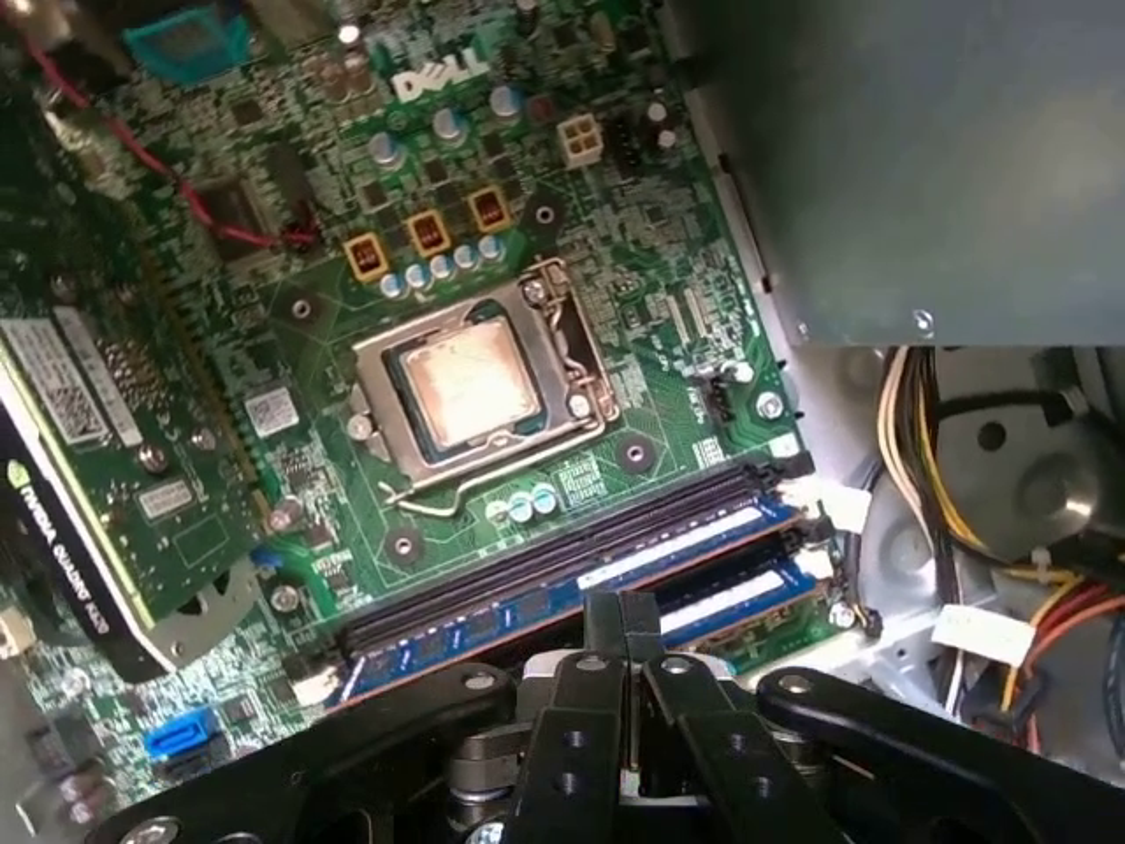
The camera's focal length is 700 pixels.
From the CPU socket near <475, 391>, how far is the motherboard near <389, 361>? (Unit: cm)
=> approx. 2.6 centimetres
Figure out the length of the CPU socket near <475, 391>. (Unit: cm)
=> approx. 7.2 centimetres
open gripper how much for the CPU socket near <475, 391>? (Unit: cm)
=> approx. 5.1 centimetres
